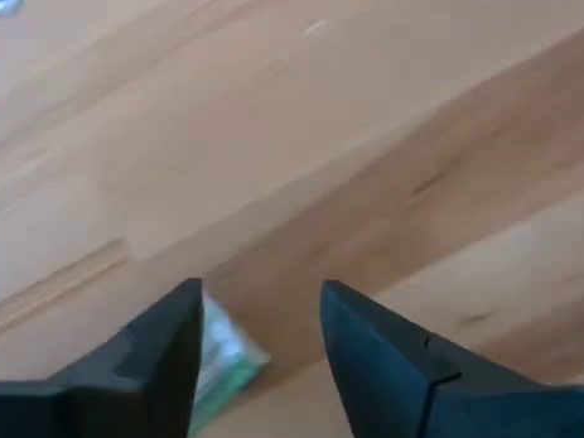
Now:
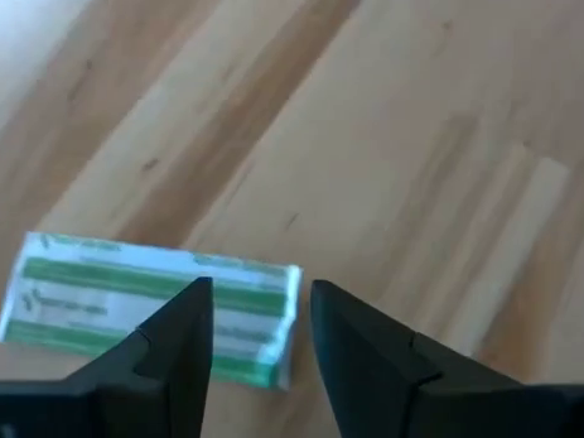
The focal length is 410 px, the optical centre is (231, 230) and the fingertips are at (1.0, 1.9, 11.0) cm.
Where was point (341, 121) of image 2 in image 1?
out of view
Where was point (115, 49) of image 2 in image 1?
[487, 155]
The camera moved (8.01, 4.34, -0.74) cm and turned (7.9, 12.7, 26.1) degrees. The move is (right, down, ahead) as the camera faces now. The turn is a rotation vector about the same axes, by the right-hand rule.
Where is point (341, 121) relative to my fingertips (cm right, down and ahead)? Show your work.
Match in image 1: out of view, so can't triangulate
Depth by eye ~ 13.7 cm
Right of the camera = (x - centre x) * depth / focal length = (341 - 231) * 13.7 / 410 = 3.7 cm
Down from the camera = (y - centre y) * depth / focal length = (121 - 230) * 13.7 / 410 = -3.6 cm
Offset = (right, down, depth) - fingertips = (3.7, -3.6, 13.7) - (1.0, 1.9, 11.0) = (2.7, -5.5, 2.7) cm
Between the fingers? no
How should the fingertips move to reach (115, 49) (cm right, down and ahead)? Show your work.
Match in image 1: (487, 155)
Lens distortion: small
Without the rotation = (487, 155) rotated by (-7.9, -12.7, -26.1) degrees = (333, 142)
Disparity in x = 333 - 115 = 218 px
Pixels from centre = 333 - 231 = 102 px
Depth = (focal length * move right - pixels from centre * move ahead) / disparity = (410 * 8.01 - 102 * (-0.74)) / 218 = (3284.1 - (-75.48)) / 218 = 3359.58 / 218 = 15.4 cm
Right of the camera = (x - centre x) * depth / focal length = (115 - 231) * 15.4 / 410 = -4.4 cm
Down from the camera = (y - centre y) * depth / focal length = (49 - 230) * 15.4 / 410 = -6.8 cm
Offset = (right, down, depth) - fingertips = (-4.4, -6.8, 15.4) - (1.0, 1.9, 11.0) = (-5.4, -8.7, 4.4) cm
Between the fingers? no
